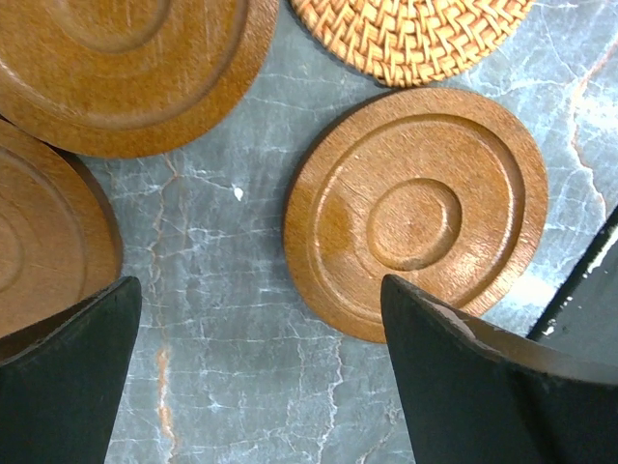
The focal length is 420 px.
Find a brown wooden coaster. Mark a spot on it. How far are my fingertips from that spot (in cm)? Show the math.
Where the fingertips would meet: at (258, 285), depth ≈ 14.9 cm
Brown wooden coaster: at (418, 200), depth ≈ 17.0 cm
Forward = object depth - fingertip depth = 17.0 - 14.9 = 2.1 cm
Right of the fingertips ≈ 6.5 cm
Down from the fingertips ≈ -3.2 cm
Distance = √(forward² + right² + down²) = √(2.1² + 6.5² + (-3.2)²) = 7.5 cm
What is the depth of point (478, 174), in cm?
16.5
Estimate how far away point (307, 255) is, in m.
0.170
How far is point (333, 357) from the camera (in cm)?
20.1
